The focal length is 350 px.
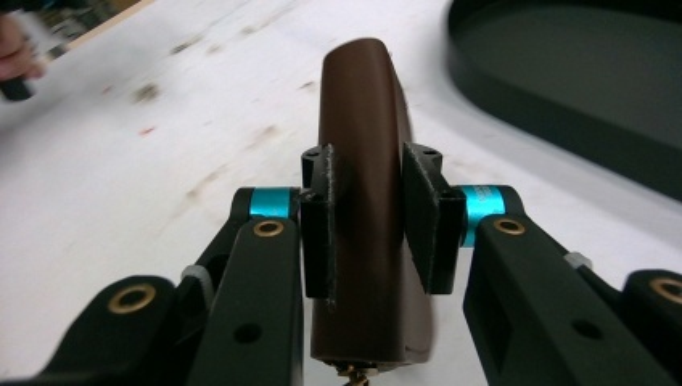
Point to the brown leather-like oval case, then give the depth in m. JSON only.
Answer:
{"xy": [365, 161], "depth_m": 0.110}

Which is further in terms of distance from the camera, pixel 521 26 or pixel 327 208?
pixel 521 26

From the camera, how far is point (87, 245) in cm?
22.5

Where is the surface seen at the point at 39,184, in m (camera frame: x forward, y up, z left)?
(0.273, 0.007, 0.237)

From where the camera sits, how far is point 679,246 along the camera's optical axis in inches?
6.00

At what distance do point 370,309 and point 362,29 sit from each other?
267mm

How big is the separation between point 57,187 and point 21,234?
4.0 centimetres

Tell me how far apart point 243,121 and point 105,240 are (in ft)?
0.401

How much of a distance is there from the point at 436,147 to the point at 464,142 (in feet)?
0.053

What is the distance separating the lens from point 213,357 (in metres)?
0.047

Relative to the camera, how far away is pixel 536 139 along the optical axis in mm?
199

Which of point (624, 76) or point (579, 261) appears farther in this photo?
point (624, 76)

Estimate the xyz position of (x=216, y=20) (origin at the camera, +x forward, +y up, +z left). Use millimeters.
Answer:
(369, 183, 132)

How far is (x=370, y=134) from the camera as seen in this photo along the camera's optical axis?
4.49 inches

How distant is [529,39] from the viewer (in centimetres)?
24.8

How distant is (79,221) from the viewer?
0.787 feet

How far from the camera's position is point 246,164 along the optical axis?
0.236 m

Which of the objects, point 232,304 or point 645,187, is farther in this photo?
point 645,187
